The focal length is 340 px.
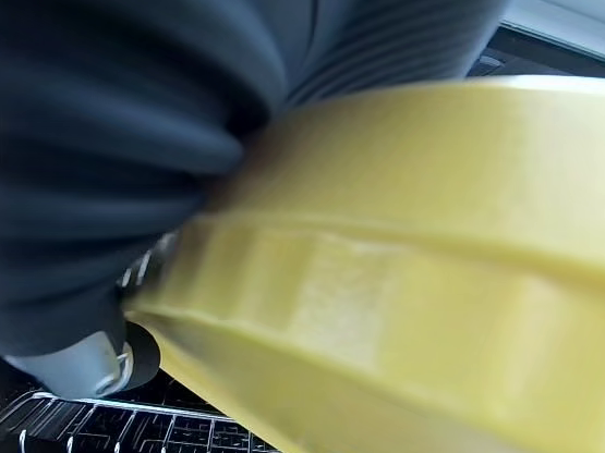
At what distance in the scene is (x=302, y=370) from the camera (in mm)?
76

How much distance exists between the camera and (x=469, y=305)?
0.065 metres

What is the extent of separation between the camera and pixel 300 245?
7.6cm

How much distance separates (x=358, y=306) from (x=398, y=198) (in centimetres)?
2.3

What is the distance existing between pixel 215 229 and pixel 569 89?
0.077 m

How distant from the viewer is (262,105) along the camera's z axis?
6.4 centimetres

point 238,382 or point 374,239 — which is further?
point 238,382

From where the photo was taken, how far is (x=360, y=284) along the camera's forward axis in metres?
0.071

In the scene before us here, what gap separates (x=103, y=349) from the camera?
7.7cm

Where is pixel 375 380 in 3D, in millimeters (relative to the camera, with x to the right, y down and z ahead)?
(14, 30, 68)

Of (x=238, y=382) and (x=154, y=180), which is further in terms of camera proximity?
(x=238, y=382)

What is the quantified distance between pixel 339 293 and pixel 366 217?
0.017m

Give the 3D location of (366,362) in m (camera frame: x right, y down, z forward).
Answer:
(0.013, 0.027, 0.069)

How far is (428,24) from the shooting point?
64 mm

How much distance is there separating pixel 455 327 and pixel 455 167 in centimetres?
3.0

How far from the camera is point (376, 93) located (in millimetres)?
75

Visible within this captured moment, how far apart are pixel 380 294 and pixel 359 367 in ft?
0.050

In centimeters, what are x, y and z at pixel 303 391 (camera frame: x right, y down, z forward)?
(0.0, 4.0, 8.1)

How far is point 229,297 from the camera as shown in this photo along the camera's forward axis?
0.266 feet

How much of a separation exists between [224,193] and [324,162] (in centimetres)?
2.7

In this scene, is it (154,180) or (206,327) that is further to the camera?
(206,327)
